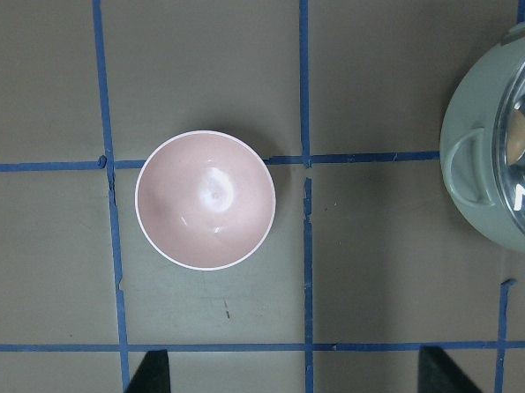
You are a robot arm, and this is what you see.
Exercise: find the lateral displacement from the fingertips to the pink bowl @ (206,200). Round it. left 3 inches
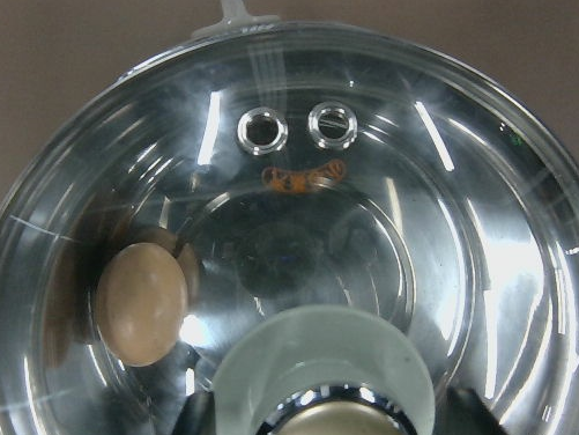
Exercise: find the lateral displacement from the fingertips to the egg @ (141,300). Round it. left 3 inches
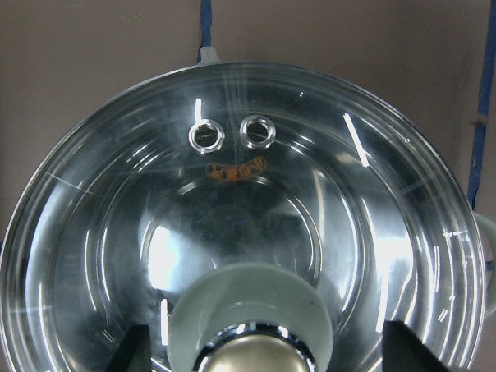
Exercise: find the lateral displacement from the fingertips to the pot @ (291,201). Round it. right 1 inch
